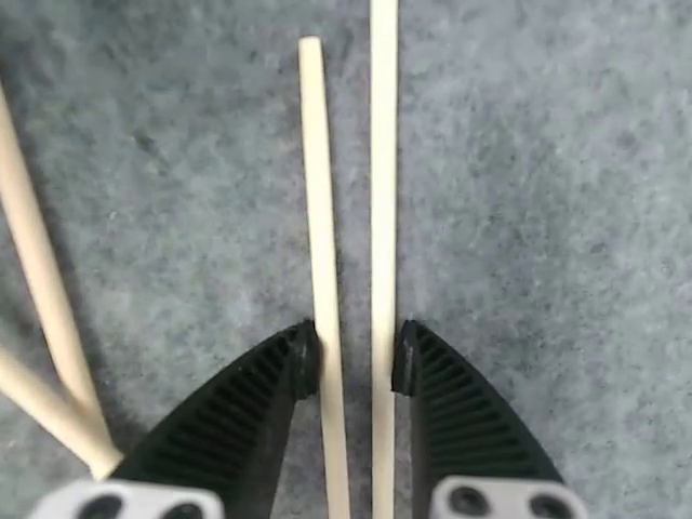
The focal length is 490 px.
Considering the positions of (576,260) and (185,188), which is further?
(576,260)

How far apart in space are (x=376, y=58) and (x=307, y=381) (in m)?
0.071

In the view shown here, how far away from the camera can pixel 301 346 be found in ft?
0.351

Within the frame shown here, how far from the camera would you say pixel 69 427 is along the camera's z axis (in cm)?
10.3

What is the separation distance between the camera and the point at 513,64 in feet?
0.371

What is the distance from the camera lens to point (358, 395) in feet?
0.399

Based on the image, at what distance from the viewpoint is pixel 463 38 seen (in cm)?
10.9

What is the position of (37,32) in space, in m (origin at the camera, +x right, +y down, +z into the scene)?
(-0.060, -0.043, 0.091)

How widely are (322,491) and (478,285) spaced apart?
0.216 feet

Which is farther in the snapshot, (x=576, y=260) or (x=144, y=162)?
(x=576, y=260)

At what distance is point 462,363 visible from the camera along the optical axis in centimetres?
10.5

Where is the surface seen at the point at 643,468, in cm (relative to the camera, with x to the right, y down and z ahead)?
(8.8, 6.4, 15.0)

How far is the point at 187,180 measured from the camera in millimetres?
102

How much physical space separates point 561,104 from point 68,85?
0.107 m

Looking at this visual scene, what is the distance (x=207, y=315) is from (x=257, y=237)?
2.1 centimetres

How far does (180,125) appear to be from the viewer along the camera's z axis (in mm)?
100

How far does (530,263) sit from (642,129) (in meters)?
0.044

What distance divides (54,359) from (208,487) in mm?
49

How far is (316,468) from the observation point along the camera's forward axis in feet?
0.405

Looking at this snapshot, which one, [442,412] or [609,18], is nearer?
[442,412]

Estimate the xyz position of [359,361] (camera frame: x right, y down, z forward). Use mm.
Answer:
(1, 25, 120)
